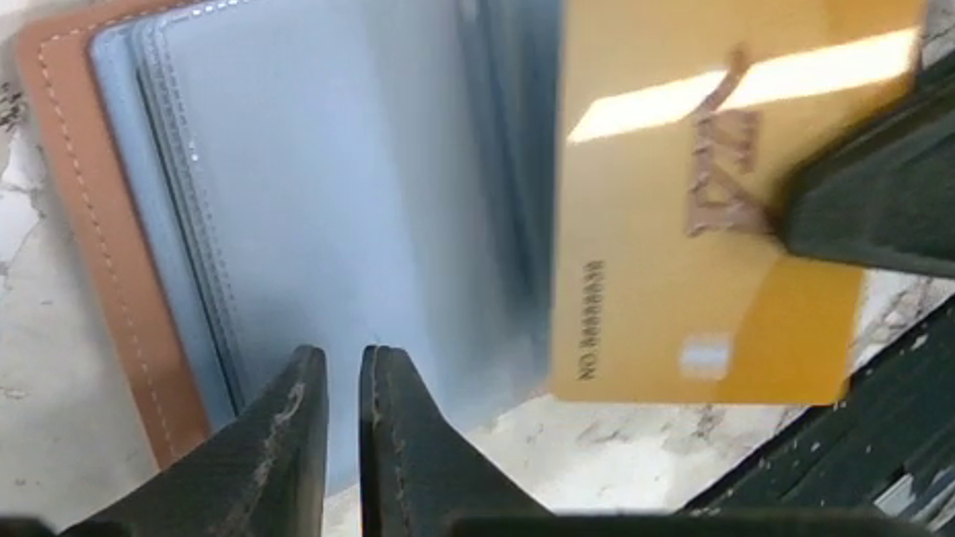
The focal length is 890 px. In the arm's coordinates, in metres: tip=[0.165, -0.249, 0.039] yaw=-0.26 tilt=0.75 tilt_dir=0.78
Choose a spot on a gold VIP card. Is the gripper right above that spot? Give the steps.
Gold VIP card: pixel (739, 46)
Going straight down, the gripper lands at: (309, 332)
Gap right in the picture: about 0.056 m
Gap up in the picture: about 0.052 m
Picture right, in the arm's axes = (cos(yaw), sin(yaw)) = (cos(-0.26), sin(-0.26)) = (0.966, -0.257)
Picture up, in the arm's axes = (-sin(yaw), cos(yaw)) = (0.257, 0.966)
Move = gap right * picture right + gap up * picture up = 0.056 * (0.966, -0.257) + 0.052 * (0.257, 0.966) = (0.067, 0.036) m
New position = tip + move = (0.165, -0.249) + (0.067, 0.036) = (0.232, -0.213) m
Distance to move = sqrt(0.067^2 + 0.036^2) = 0.076 m
Lined up (within 0.02 m)? 0.076 >= 0.02, so no
